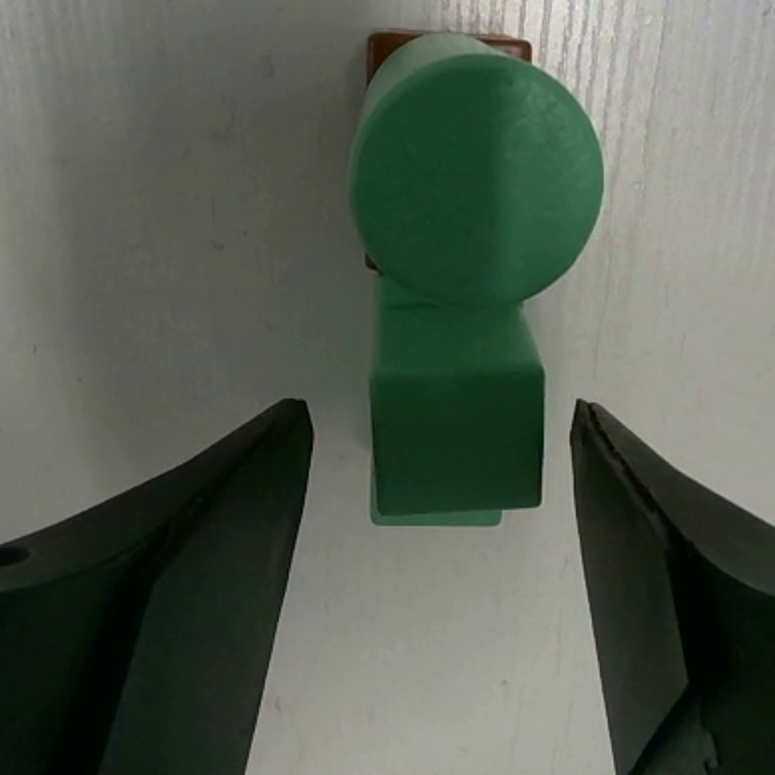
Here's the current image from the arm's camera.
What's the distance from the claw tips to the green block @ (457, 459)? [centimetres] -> 1.8 centimetres
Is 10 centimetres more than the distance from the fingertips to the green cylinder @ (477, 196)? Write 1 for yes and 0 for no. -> 1
